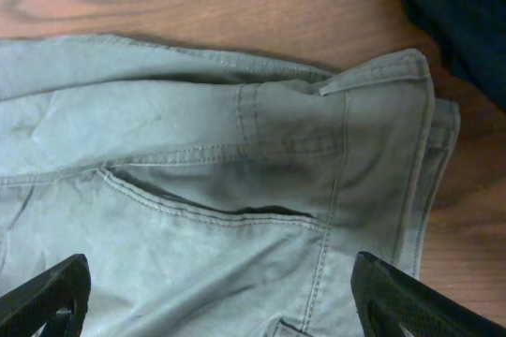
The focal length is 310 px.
I'm teleoperating. How do I nudge the gripper in its own frame to get to the navy garment at 474,26? 5.4 in right / 2.9 in up / 4.3 in forward
